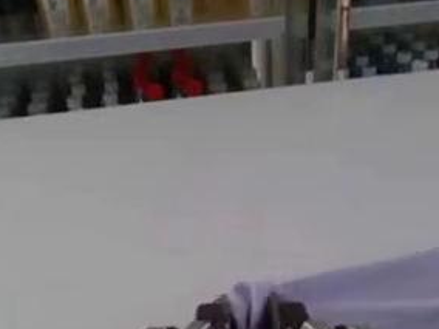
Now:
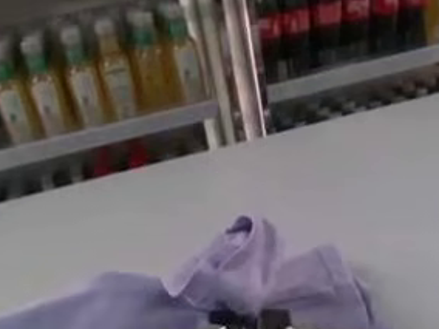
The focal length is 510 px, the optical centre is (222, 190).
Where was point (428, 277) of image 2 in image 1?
out of view
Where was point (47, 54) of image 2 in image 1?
out of view
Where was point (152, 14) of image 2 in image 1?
out of view
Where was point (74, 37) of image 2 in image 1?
out of view
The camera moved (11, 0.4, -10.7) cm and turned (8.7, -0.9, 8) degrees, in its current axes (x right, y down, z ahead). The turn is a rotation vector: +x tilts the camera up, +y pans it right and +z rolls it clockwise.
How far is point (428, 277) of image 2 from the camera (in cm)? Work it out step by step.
Match in image 1: out of view, so can't triangulate
Depth ≈ 31.1 cm
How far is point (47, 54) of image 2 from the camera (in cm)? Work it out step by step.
Match in image 1: out of view, so can't triangulate
Depth ≈ 103.4 cm
